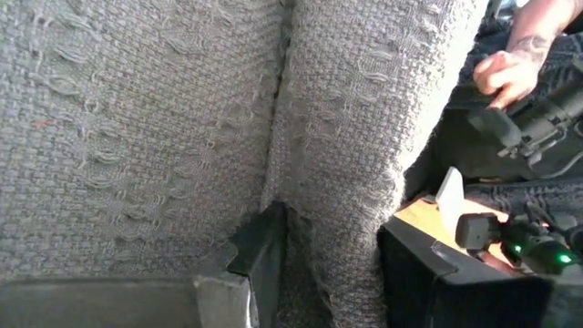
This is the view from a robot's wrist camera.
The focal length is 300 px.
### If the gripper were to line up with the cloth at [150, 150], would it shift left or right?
Pretty sure it's left.

